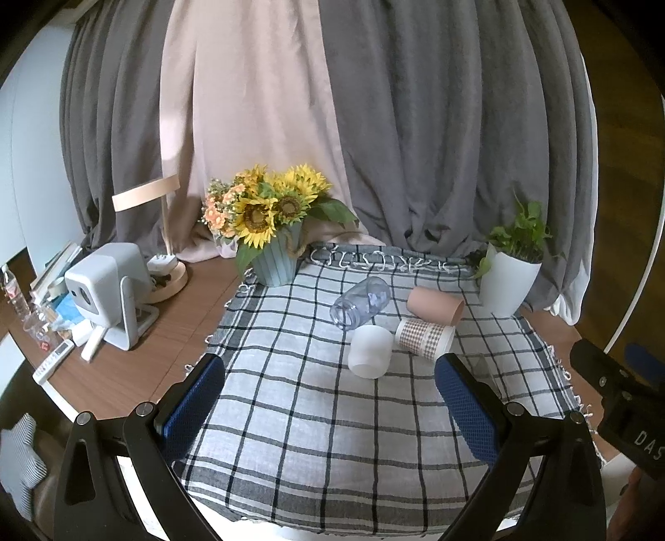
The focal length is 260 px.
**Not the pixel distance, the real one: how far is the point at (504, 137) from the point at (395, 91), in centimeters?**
Roughly 27.7 centimeters.

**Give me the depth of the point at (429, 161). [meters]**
The camera is 0.517 meters from the point at (429, 161).

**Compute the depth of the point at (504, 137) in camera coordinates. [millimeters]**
I'd say 423 millimeters.

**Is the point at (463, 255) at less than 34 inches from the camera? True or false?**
true

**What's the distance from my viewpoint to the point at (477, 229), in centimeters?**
Roughly 62.1 centimeters.

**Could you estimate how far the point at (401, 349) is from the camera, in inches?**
That's 16.7 inches.

